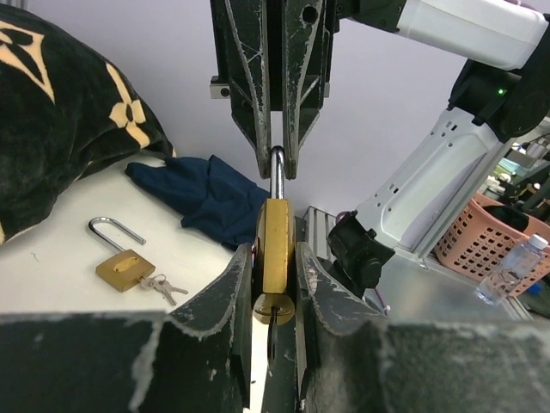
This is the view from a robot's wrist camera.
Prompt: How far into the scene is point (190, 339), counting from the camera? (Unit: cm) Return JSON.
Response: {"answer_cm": 4.1}

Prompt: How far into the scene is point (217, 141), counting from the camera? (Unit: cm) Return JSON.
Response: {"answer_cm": 77.0}

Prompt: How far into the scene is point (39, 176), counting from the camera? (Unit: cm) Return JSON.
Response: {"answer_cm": 38.3}

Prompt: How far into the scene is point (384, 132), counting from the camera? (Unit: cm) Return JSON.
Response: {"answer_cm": 73.0}

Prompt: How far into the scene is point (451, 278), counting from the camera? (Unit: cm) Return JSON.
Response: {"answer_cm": 80.5}

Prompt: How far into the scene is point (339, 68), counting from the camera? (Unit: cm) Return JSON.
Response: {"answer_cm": 67.6}

